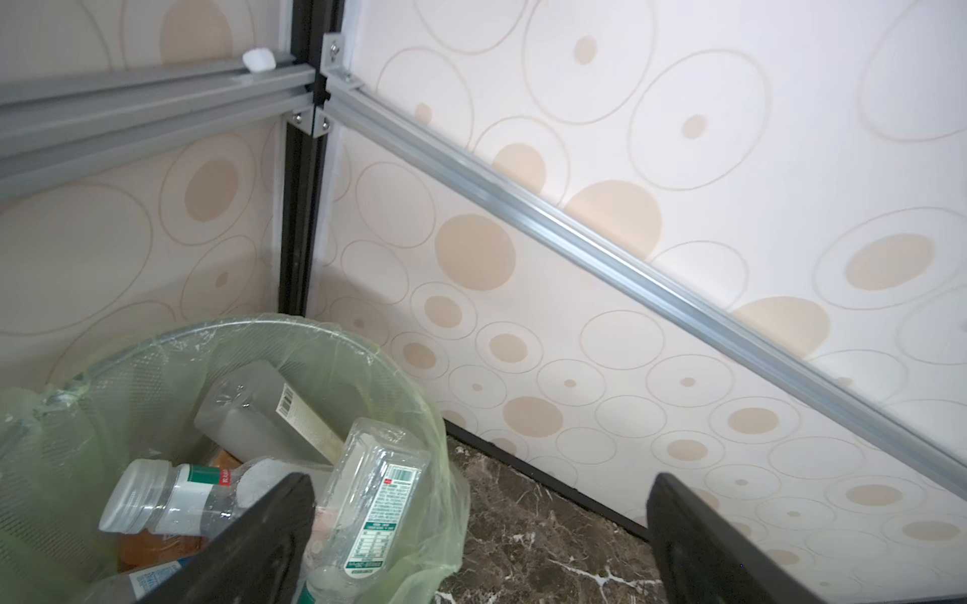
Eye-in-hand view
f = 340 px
Please estimate how far the green-and-white label at pixel (376, 497) lies ahead of the gripper tips along its pointing axis. Answer: The green-and-white label at pixel (376, 497) is 10.1 centimetres ahead.
how far is the hand from the pale cap at pixel (167, 502) at the finger tips Answer: About 26.6 centimetres from the pale cap at pixel (167, 502).
How far is the green-and-white label at pixel (376, 497) laterally from where the fingertips are? Answer: From here, 7.3 centimetres to the left.
